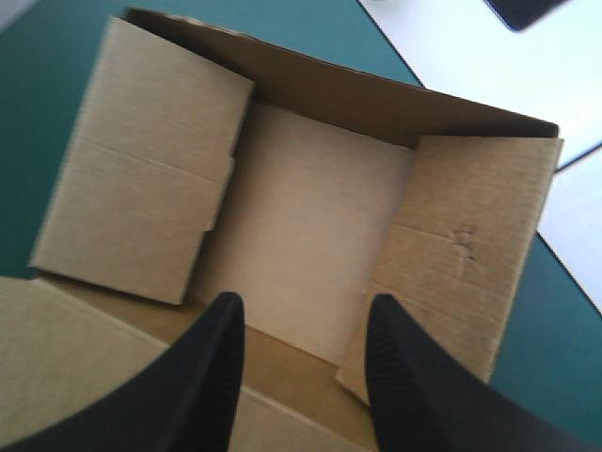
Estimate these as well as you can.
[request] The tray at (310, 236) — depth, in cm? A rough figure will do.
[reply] The tray at (310, 236) sits about 38 cm away.
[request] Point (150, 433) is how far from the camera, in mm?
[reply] Somewhere near 62 mm.
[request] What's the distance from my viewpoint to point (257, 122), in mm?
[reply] Its depth is about 415 mm.
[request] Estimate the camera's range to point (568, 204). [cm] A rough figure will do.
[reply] 35 cm, roughly.
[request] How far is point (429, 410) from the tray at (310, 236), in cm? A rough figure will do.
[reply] Roughly 31 cm in a straight line.
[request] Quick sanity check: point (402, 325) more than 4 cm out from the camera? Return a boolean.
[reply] true
